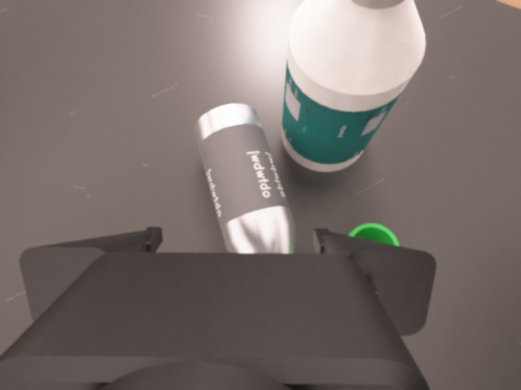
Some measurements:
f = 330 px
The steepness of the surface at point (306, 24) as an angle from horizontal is 55°.
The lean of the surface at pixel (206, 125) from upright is 54°.
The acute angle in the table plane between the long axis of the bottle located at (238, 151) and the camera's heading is 12°.
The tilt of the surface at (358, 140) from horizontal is 90°.
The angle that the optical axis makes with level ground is 73°.
